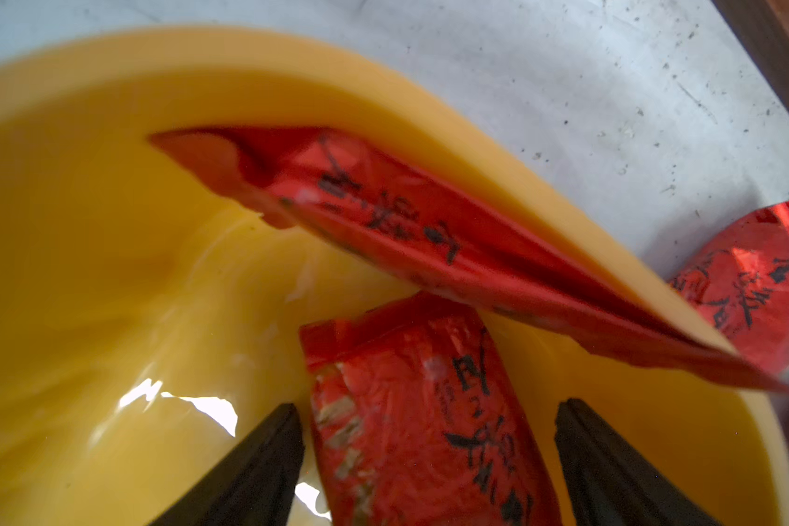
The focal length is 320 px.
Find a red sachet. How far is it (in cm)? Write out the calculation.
Location: (426, 447)
Edge pixels: (316, 456), (517, 400)
Apparent span = sqrt((517 - 316)^2 + (456 - 400)^2) = 209 px
Real span: about 5.6 cm
Depth = focal length * real span / apparent span = 320 * 5.6 / 209 = 8.6 cm
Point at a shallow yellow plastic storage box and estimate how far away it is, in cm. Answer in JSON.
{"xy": [151, 296], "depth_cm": 8.3}
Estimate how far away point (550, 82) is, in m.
0.128
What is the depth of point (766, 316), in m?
0.126
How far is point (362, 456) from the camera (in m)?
0.080
